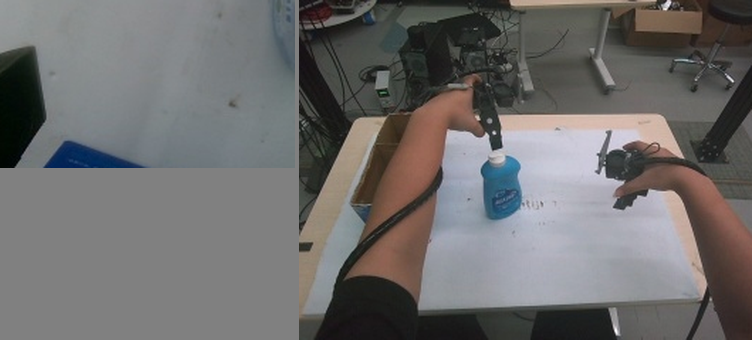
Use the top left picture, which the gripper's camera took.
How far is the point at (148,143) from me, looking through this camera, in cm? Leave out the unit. 29.7
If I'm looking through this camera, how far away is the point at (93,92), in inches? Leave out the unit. 11.3
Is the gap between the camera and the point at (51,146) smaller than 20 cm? No
